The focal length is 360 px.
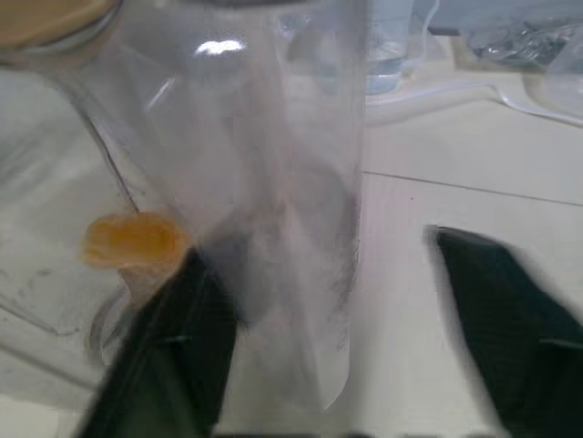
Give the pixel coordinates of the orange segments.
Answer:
[135,240]

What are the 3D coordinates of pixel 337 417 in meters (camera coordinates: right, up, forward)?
(0.023, -0.094, 0.166)

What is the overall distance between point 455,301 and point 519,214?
0.756 feet

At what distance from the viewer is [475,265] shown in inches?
3.01

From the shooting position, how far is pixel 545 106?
37.6 centimetres

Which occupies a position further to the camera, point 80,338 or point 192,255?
point 80,338

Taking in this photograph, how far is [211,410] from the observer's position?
6.8 centimetres

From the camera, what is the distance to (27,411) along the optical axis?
6.83 inches

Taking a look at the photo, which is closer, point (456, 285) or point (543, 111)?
point (456, 285)

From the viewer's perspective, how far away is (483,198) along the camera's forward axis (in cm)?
28.6

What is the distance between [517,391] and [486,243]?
3.1cm

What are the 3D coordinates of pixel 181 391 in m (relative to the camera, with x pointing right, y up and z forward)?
(-0.019, -0.031, 0.063)

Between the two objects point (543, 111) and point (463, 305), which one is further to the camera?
point (543, 111)

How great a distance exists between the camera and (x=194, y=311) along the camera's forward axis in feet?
0.207

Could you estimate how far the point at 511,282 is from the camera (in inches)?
2.73

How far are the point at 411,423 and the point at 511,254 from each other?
0.126 meters

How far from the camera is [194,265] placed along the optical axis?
7.2 centimetres
